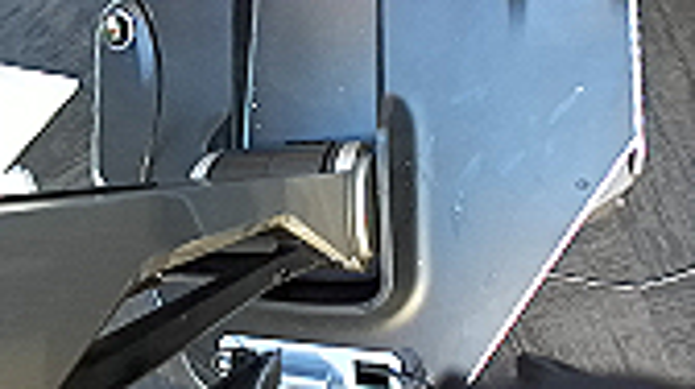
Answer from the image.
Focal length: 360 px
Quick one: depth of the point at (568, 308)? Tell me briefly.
From the lens, the point at (568, 308) is about 22.9 inches away.
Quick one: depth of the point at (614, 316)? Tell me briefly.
From the lens, the point at (614, 316) is about 22.2 inches away.
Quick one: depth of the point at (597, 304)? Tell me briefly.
From the lens, the point at (597, 304) is about 22.4 inches away.
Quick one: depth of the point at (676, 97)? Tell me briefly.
From the lens, the point at (676, 97) is about 20.4 inches away.
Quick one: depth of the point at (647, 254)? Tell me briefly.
From the lens, the point at (647, 254) is about 21.7 inches away.
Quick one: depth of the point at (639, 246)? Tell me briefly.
From the lens, the point at (639, 246) is about 21.8 inches away.
